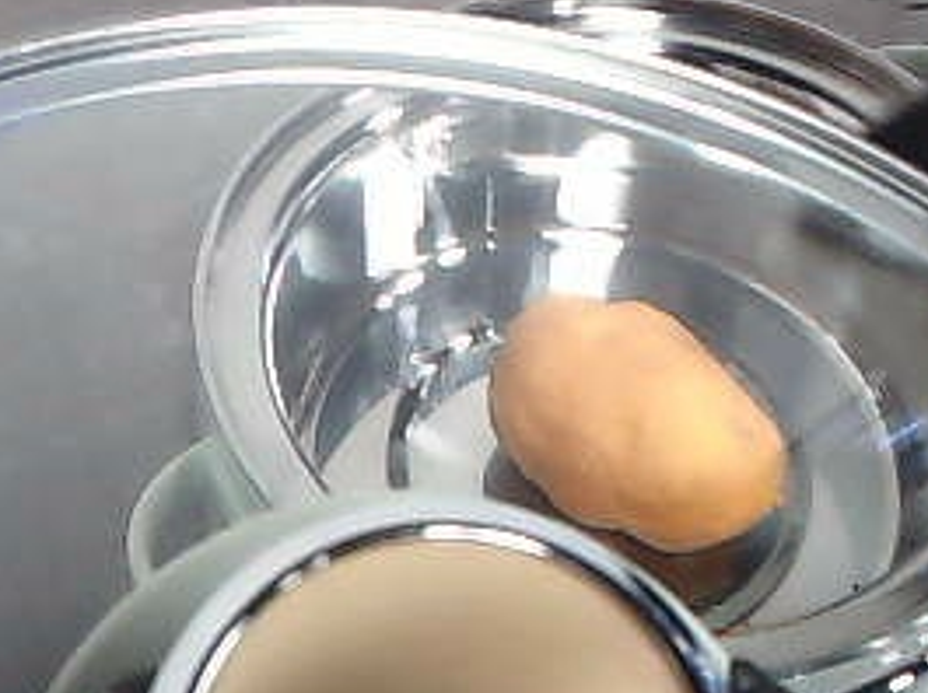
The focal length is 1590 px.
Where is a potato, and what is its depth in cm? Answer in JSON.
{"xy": [618, 414], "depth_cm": 45.3}
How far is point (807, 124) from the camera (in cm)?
19.8
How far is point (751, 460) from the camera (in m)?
0.457
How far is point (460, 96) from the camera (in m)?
0.205
